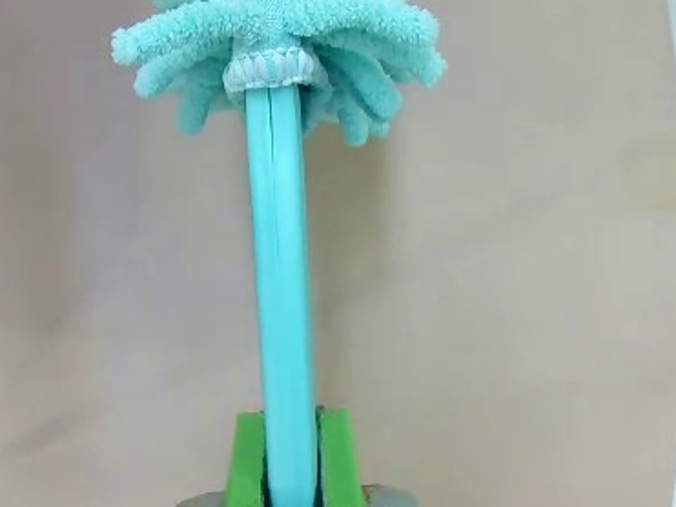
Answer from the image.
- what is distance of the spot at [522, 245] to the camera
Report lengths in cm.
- around 32.4 centimeters
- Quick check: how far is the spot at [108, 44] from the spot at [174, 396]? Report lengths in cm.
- around 19.9 centimeters
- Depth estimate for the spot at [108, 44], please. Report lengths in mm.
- around 346 millimeters
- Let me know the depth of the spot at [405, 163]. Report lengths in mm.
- around 330 millimeters
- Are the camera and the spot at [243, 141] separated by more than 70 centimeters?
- no
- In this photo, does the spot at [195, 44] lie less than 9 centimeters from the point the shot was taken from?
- no
